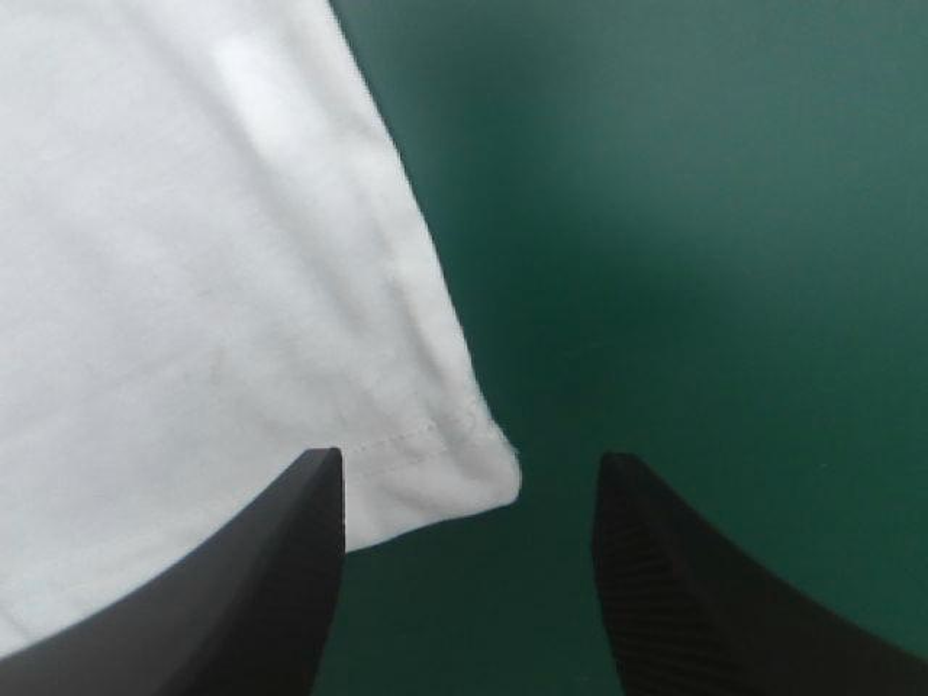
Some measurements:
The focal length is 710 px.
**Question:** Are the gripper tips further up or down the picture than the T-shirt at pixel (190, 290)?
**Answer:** down

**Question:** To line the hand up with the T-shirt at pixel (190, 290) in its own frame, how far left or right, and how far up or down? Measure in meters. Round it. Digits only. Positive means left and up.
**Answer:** (0.06, 0.03)

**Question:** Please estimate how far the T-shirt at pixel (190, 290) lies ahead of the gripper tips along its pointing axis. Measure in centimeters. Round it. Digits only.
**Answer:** 4

